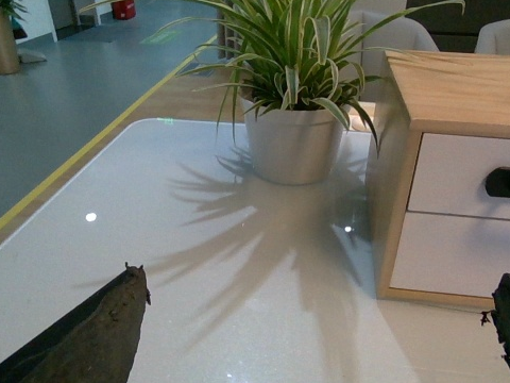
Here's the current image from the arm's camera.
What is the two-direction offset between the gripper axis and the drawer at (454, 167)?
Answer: right 14.6 centimetres; down 9.5 centimetres
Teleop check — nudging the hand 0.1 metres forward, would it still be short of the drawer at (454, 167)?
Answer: yes
